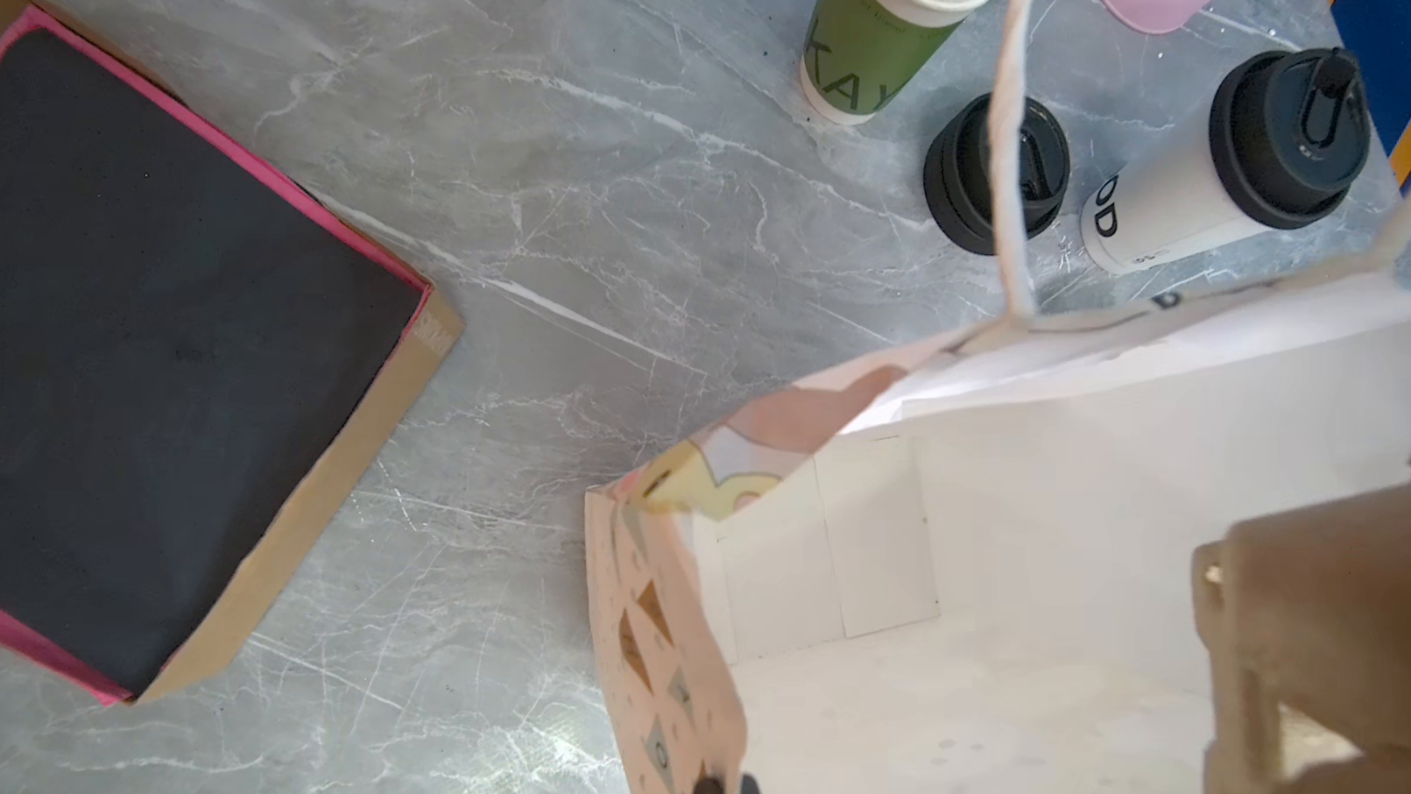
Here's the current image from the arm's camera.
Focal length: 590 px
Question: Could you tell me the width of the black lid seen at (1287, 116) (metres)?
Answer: 0.083 metres

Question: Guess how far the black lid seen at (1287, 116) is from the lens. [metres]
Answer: 0.305 metres

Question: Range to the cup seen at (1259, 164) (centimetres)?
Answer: 30.8 centimetres

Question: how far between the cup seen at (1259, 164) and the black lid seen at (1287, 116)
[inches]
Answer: 1.0 inches

